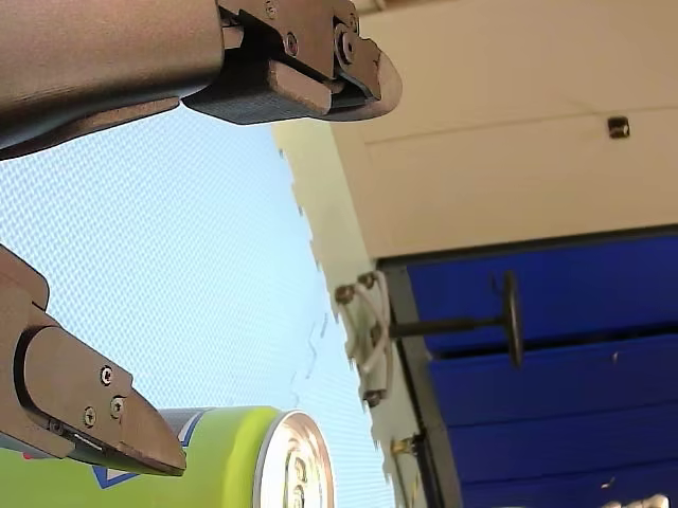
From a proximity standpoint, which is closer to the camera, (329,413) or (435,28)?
(329,413)

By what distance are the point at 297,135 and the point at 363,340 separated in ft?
2.63

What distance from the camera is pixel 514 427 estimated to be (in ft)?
10.52

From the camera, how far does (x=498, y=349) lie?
9.869 feet

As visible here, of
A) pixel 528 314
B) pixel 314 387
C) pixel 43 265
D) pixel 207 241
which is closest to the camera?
pixel 43 265

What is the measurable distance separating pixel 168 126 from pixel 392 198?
90.11 inches

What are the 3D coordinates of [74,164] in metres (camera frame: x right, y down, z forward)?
(-0.112, -0.066, 0.356)

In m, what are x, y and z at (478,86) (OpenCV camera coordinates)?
(0.662, -0.711, 2.333)

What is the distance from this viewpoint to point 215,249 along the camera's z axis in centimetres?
49.2

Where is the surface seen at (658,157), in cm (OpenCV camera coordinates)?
(135.5, -48.6, 223.3)

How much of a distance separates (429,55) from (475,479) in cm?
219.8

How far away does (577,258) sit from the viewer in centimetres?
256.5

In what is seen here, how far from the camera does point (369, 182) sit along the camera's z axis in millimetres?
2671

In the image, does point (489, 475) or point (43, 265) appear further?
point (489, 475)

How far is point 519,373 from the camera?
2998 millimetres

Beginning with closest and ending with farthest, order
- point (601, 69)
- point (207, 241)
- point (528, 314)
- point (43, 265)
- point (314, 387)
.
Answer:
1. point (43, 265)
2. point (207, 241)
3. point (314, 387)
4. point (601, 69)
5. point (528, 314)

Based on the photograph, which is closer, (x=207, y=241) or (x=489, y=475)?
(x=207, y=241)

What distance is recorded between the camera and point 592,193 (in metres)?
2.40

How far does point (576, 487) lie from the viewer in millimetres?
3342

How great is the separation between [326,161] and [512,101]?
71.4 cm

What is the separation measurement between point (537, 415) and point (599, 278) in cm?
83.0

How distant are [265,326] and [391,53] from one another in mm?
2039

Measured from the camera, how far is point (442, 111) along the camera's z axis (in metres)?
2.43
